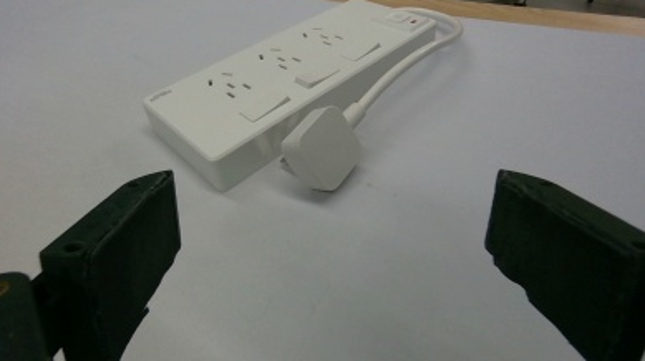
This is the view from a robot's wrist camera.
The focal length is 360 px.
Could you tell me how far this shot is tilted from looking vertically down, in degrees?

43

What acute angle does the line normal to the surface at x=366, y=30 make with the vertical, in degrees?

1

